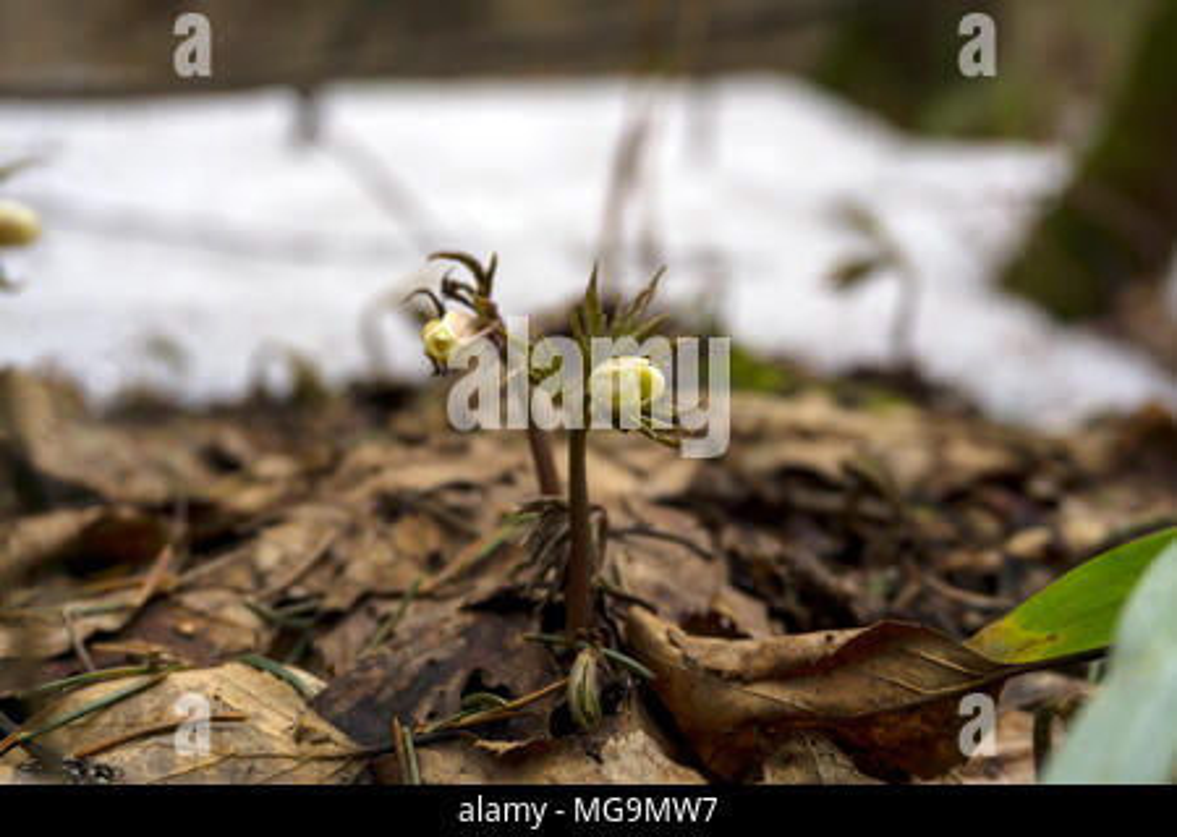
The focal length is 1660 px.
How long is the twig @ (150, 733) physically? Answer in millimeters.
approximately 32 millimetres
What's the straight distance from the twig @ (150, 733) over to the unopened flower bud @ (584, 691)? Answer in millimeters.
approximately 80 millimetres
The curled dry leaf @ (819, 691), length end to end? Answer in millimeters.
approximately 67 millimetres
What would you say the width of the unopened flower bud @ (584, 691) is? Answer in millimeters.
approximately 5 millimetres
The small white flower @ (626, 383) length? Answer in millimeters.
approximately 13 millimetres
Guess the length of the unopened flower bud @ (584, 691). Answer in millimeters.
approximately 14 millimetres
